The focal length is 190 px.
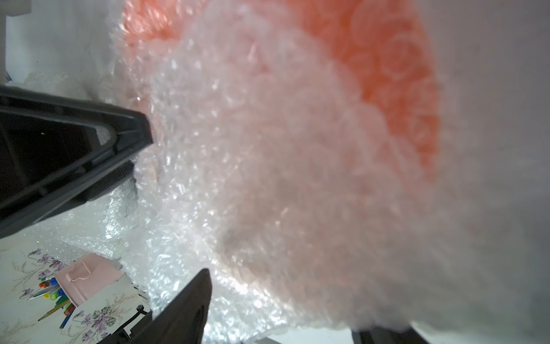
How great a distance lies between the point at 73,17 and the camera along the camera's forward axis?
15.2 cm

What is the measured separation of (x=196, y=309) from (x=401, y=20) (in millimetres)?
118

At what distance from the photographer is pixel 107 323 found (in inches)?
23.93

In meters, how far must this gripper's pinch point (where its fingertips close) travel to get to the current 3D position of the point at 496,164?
0.091

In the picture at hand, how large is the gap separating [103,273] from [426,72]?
667 mm

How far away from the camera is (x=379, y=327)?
7.2 cm

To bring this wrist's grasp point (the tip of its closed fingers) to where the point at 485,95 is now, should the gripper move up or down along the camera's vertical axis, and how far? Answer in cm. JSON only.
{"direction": "up", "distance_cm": 6.9}

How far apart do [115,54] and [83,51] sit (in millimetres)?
71

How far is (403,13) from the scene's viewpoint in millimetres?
52

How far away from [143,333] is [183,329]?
18 mm

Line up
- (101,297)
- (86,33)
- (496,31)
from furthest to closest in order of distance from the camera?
(101,297), (86,33), (496,31)

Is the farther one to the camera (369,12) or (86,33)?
(86,33)

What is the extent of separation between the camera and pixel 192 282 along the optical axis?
0.083 metres

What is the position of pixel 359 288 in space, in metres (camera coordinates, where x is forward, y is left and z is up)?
(0.089, -0.039, -0.051)

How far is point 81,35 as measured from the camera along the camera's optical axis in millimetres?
156

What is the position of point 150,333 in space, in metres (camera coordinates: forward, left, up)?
(0.060, 0.039, -0.047)

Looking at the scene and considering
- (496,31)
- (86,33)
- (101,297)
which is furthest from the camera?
(101,297)

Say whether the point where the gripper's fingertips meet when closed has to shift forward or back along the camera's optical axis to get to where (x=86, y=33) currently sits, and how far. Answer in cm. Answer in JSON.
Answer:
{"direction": "forward", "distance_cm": 5.3}

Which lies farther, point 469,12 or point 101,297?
point 101,297

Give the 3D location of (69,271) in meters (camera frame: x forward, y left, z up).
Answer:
(0.431, 0.460, -0.209)

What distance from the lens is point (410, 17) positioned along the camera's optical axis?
0.052m

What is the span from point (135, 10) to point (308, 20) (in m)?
0.098

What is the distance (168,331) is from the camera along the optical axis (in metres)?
0.063

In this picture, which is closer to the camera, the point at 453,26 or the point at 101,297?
the point at 453,26

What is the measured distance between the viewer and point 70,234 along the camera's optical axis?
30.5 cm

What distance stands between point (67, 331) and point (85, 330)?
0.045 meters

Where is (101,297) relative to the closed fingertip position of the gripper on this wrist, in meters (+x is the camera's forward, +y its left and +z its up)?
(0.509, 0.546, -0.319)
